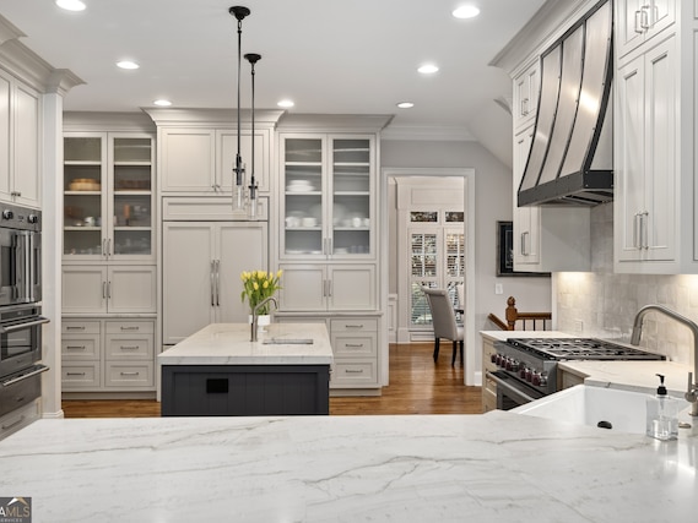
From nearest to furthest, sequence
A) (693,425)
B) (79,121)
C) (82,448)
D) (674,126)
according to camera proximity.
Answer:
(82,448), (693,425), (674,126), (79,121)

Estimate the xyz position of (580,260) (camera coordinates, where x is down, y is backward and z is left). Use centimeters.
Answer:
(-1, -377, -144)

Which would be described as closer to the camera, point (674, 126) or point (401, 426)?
point (401, 426)

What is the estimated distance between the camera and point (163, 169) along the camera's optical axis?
580 cm

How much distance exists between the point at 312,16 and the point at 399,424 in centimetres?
265

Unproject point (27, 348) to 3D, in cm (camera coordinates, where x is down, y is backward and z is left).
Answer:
(60, -421, 223)

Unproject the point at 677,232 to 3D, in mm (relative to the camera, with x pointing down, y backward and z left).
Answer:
(-111, -2295, -1237)

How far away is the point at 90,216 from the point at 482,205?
4003 mm

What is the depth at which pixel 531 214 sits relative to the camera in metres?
3.83

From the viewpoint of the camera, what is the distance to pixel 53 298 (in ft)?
15.3

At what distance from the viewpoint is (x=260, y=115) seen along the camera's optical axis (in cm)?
583

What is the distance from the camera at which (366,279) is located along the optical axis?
19.8ft

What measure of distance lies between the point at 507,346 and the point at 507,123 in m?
2.79

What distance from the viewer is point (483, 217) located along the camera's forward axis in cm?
647

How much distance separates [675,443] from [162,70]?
419cm

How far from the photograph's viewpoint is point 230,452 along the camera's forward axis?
1.41 meters

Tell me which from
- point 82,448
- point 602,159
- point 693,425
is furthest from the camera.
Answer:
point 602,159

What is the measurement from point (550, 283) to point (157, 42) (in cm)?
463

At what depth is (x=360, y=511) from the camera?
108 cm

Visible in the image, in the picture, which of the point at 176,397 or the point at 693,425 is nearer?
the point at 693,425

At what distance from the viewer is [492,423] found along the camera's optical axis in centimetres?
167

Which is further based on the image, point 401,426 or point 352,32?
point 352,32

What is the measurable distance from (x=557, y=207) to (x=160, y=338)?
385 cm
